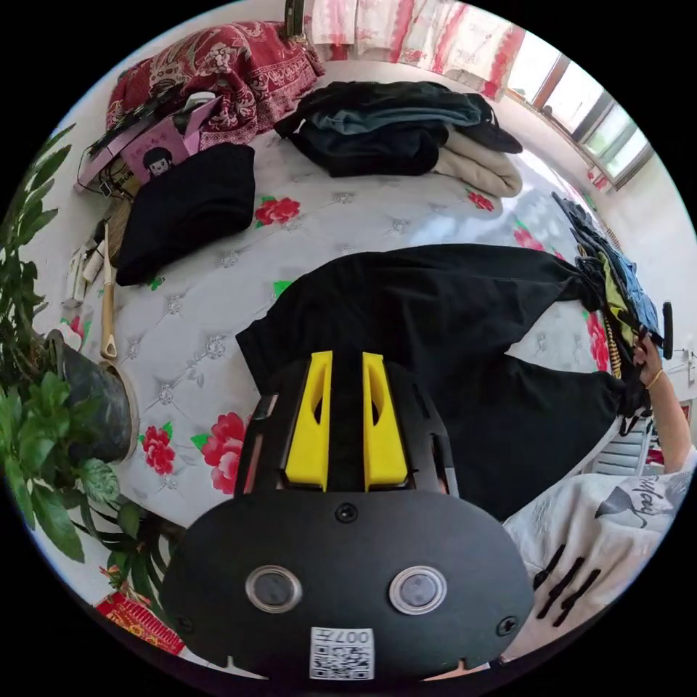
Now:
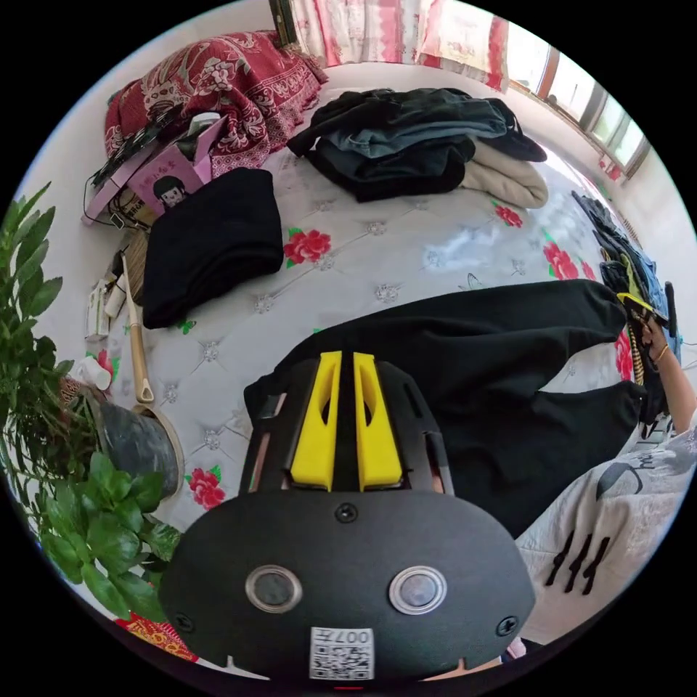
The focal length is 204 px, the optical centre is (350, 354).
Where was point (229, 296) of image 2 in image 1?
[199, 254]
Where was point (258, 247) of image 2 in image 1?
[228, 203]
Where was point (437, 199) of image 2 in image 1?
[410, 180]
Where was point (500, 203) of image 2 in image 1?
[473, 190]
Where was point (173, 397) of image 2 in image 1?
[134, 353]
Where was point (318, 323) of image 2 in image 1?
[279, 276]
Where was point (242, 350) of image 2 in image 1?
[203, 302]
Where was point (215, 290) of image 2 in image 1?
[186, 245]
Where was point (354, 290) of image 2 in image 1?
[317, 249]
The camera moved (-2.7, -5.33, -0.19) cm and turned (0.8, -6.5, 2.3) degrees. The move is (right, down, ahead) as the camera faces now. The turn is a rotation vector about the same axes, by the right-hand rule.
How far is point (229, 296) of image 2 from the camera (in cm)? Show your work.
Same point in image 1: (199, 254)
Lens distortion: too large to triangulate
Estimated depth ≈ 26.7 cm
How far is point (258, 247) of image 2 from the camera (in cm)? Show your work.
Same point in image 1: (228, 203)
Lens distortion: too large to triangulate
Estimated depth ≈ 21.2 cm
